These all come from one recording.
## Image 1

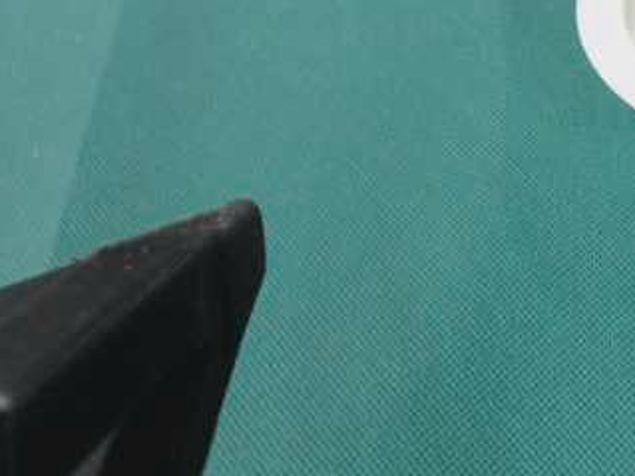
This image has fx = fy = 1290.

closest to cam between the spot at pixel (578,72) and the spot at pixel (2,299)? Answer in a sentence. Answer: The spot at pixel (2,299) sits closer.
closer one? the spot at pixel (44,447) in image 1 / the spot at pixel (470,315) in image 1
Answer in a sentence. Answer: The spot at pixel (44,447) in image 1 is closer to the camera.
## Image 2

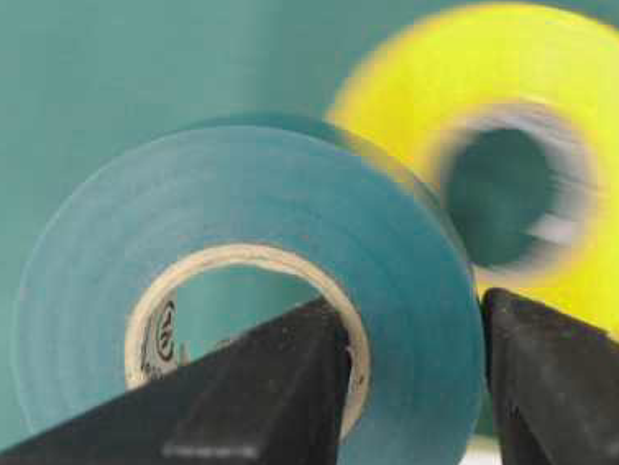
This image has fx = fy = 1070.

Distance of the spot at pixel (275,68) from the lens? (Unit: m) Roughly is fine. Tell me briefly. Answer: Depth: 0.22 meters.
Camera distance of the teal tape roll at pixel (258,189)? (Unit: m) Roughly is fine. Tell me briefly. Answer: Around 0.13 meters.
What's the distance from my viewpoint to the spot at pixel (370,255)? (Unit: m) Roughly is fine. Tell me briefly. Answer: Close to 0.13 meters.
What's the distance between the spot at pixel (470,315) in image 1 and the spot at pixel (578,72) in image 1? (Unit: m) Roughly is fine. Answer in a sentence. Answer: It's about 0.08 meters.
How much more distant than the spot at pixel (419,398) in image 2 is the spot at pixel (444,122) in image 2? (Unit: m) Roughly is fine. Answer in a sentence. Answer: It's 0.07 meters farther away.
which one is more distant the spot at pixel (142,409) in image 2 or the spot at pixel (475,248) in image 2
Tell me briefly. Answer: The spot at pixel (475,248) in image 2, by depth.
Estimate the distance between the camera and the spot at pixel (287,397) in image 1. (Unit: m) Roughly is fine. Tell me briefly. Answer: Approximately 0.29 meters.
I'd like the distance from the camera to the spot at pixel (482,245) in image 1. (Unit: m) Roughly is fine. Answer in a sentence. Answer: That's 0.31 meters.
